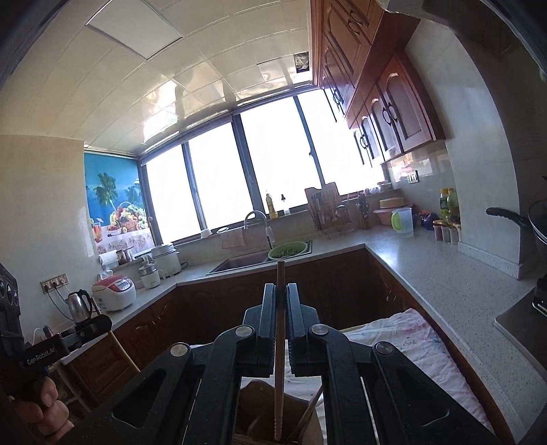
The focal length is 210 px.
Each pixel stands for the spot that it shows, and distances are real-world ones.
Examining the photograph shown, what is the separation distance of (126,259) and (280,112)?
2.089 m

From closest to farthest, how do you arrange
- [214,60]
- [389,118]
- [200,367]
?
[200,367], [389,118], [214,60]

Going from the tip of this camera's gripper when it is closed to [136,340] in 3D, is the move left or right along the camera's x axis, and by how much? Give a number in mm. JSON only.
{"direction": "left", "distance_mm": 869}

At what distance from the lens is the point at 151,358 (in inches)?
39.69

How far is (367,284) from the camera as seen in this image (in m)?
1.276

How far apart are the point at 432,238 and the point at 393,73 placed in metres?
0.837

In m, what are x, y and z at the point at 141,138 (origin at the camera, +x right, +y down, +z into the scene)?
(-1.513, -1.070, 1.794)

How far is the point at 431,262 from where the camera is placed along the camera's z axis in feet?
2.160

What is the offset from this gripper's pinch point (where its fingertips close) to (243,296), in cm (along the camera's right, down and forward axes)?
(-24.5, 39.2, 129.8)

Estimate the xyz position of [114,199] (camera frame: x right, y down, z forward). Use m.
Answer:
(-1.704, -0.372, 1.685)

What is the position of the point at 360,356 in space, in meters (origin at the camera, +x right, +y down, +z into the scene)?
(0.031, 0.046, 0.066)

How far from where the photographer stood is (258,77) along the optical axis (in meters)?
1.454

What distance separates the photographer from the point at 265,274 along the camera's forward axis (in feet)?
4.505

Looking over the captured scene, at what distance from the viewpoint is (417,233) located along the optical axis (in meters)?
1.065

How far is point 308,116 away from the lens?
1859mm

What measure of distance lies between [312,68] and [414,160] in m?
1.158

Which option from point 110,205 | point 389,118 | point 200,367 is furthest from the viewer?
point 110,205

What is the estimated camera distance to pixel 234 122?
195.4 cm

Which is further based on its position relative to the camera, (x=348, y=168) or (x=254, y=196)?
(x=254, y=196)

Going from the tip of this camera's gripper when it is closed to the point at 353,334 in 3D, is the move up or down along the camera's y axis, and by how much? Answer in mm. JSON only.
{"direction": "down", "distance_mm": 241}

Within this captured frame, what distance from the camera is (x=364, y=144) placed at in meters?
1.414

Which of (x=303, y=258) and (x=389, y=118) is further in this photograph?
(x=303, y=258)

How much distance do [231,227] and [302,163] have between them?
0.945m

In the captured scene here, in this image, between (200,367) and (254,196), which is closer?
(200,367)

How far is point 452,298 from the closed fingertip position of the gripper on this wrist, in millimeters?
566

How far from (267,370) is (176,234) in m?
2.495

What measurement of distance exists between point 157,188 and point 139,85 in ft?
4.705
